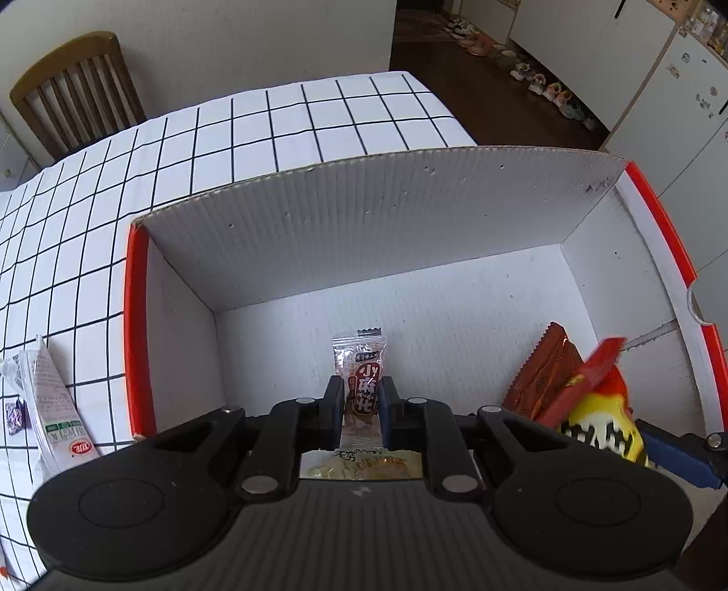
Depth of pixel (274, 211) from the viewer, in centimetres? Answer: 14.3cm
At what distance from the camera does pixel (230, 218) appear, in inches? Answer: 5.4in
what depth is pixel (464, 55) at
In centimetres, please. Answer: 173.4cm
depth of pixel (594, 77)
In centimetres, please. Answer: 118.2cm
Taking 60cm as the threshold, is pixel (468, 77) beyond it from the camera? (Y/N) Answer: Y
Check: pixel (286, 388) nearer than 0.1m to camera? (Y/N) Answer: N
